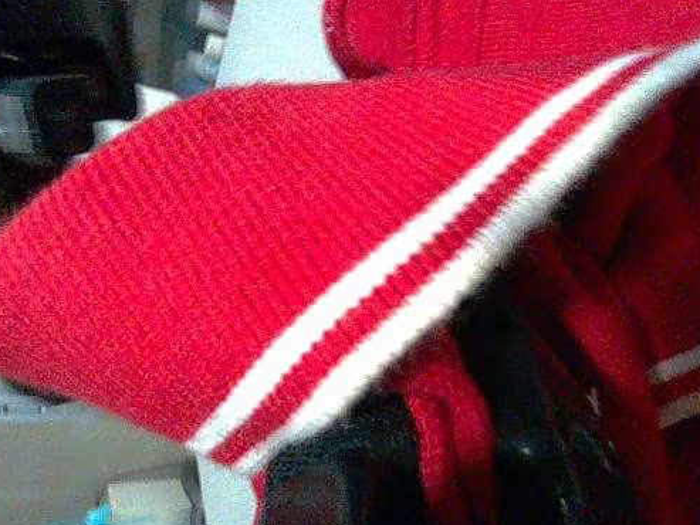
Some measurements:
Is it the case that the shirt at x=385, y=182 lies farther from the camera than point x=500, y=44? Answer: No.
